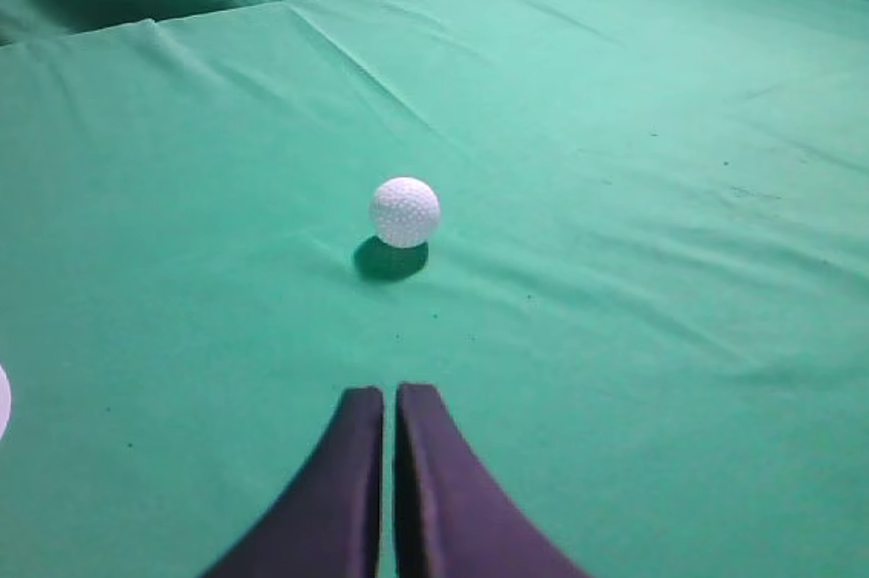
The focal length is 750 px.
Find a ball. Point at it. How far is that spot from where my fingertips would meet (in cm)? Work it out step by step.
Where the fingertips would meet: pixel (394, 442), depth ≈ 12.0 cm
Ball: pixel (404, 210), depth ≈ 40.9 cm
Ahead = object depth − fingertip depth = 40.9 − 12.0 = 28.9 cm
Right of the fingertips ≈ 1.1 cm
Down from the fingertips ≈ -5.0 cm
Distance = √(ahead² + right² + down²) = √(28.9² + 1.1² + (-5.0)²) = 29.3 cm
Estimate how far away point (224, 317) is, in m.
0.387
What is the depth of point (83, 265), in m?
0.418
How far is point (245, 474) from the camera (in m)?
0.313
